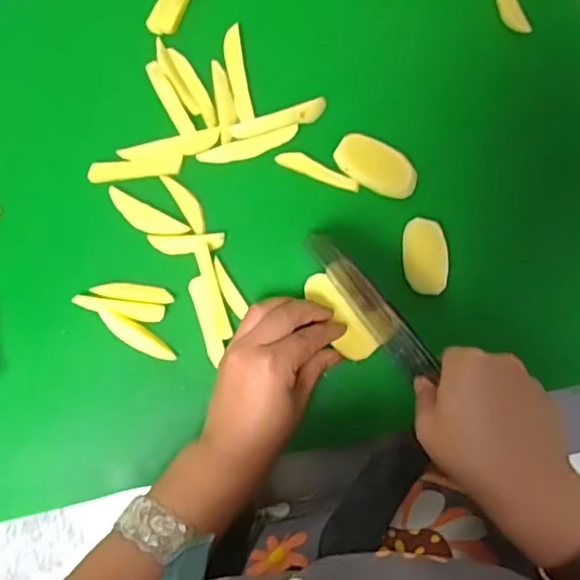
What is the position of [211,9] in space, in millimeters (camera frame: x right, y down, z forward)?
(-62, -221, 486)

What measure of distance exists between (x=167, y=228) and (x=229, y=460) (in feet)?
0.606

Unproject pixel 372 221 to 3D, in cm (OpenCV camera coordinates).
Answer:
(6.4, -5.3, 47.9)

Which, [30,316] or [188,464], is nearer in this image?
[188,464]

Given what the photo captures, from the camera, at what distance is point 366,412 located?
46.9 centimetres

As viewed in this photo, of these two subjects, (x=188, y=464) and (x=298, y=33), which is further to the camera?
(x=298, y=33)

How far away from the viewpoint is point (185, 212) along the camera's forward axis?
0.473 metres

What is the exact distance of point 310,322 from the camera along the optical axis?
0.441 m

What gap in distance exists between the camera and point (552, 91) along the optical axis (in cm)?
47.2

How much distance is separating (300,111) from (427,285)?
16.5 cm

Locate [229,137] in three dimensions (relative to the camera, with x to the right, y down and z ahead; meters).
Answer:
(-0.047, -0.118, 0.478)

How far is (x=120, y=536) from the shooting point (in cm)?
36.8

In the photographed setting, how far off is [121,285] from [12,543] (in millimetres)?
218

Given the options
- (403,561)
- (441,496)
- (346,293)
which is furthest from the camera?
(346,293)

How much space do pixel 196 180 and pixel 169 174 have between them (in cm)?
2.2

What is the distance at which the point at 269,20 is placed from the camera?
0.492 meters

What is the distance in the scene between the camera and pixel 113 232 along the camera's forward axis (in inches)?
18.63

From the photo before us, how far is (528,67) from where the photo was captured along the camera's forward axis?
1.565 feet

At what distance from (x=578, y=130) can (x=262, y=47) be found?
253 mm

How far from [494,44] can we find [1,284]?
1.402 ft

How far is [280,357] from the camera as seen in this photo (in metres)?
0.406

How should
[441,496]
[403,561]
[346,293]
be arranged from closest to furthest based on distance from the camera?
1. [403,561]
2. [441,496]
3. [346,293]
